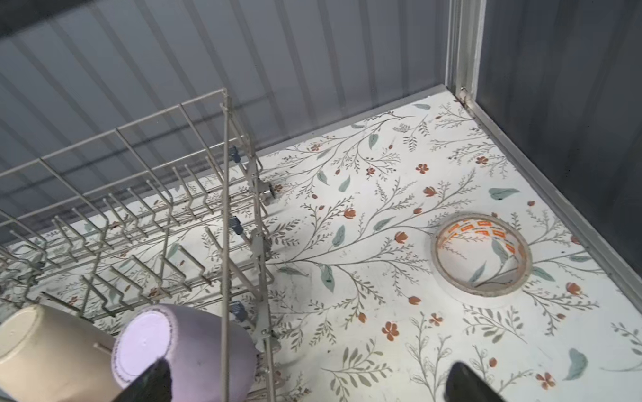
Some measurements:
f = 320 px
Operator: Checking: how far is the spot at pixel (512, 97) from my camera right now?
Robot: 455mm.
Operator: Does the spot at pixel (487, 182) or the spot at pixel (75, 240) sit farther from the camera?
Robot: The spot at pixel (75, 240).
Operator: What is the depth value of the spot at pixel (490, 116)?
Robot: 527mm.
